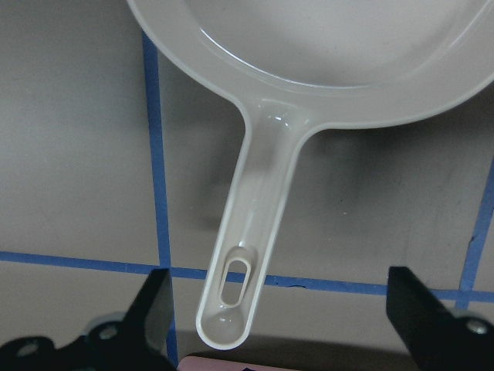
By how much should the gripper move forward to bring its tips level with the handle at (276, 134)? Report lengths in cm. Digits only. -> 6.6
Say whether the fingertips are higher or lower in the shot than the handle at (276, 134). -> lower
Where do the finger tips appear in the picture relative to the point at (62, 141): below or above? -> below
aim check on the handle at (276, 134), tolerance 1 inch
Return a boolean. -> false
